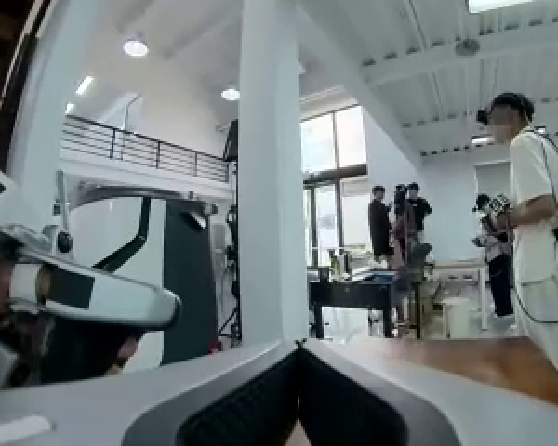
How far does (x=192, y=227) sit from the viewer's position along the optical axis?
1350mm

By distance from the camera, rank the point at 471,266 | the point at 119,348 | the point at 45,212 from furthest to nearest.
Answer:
the point at 471,266 → the point at 45,212 → the point at 119,348

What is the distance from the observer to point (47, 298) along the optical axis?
13.4cm

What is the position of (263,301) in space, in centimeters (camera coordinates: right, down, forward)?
(-7.0, 34.0, 119.0)

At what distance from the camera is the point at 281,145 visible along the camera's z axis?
3.974 ft

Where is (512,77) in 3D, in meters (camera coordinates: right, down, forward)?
(2.768, -1.714, 2.429)

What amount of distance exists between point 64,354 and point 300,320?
1155 mm

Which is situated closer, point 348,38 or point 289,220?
point 289,220

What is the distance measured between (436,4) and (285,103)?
175.2cm

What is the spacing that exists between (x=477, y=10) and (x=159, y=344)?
267.6 cm

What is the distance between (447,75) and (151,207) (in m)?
3.324

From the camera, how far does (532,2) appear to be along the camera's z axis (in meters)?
1.363

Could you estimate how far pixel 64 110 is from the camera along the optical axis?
714mm

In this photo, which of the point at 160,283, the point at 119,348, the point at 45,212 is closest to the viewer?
the point at 119,348

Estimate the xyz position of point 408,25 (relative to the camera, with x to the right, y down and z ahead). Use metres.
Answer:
(1.124, -1.746, 1.972)

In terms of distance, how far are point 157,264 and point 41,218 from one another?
57.1 centimetres

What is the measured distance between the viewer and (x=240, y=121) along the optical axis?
133.0 centimetres

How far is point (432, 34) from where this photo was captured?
2.034 meters

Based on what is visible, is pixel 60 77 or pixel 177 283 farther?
pixel 177 283

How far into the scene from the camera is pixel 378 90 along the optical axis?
115.12 inches

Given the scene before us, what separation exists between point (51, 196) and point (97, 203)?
39.3cm

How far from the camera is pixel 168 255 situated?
4.053 ft
